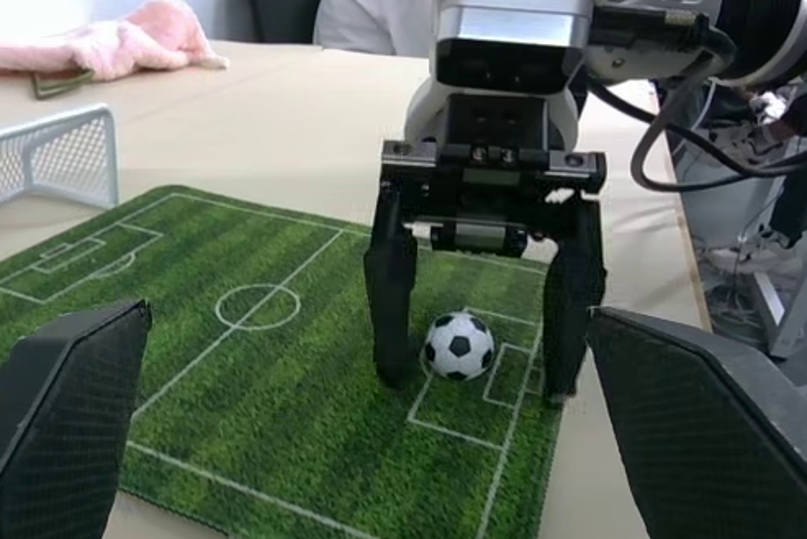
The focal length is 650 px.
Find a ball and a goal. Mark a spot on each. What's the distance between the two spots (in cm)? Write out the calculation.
Ball: at (460, 344), depth: about 21.6 cm
Goal: at (64, 153), depth: about 37.6 cm
Difference across the image: about 22.0 cm
Depth difference = 37.6 - 21.6 = 16.0 cm
Straight-line distance = sqrt(difference across the image^2 + depth difference^2) = sqrt(22.0^2 + 16.0^2) = 27.2 cm
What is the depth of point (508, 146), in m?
0.207
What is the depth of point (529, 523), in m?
0.159
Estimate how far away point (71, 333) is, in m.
0.078
